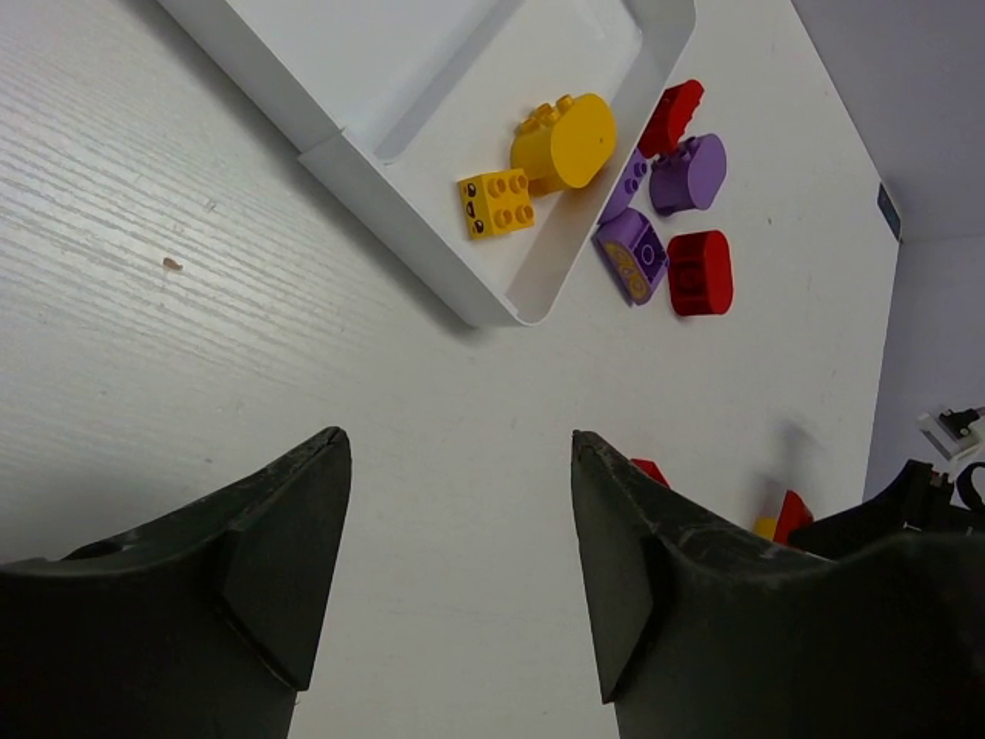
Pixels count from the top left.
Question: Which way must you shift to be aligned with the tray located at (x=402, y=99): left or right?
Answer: Left

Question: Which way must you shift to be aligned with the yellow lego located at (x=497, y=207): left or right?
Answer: Right

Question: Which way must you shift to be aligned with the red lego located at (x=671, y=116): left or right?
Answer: Right

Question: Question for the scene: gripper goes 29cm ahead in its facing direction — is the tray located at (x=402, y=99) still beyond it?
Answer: No

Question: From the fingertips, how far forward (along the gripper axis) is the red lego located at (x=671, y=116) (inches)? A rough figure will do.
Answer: Approx. 12in

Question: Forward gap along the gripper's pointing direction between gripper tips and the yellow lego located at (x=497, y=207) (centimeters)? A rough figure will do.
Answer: Approx. 19cm

